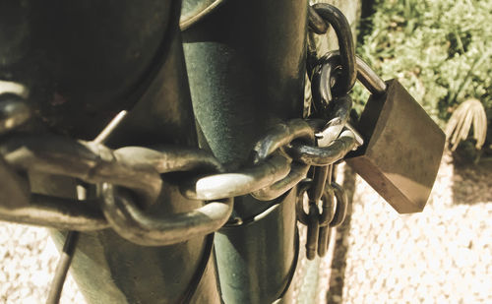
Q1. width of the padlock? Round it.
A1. 2 in

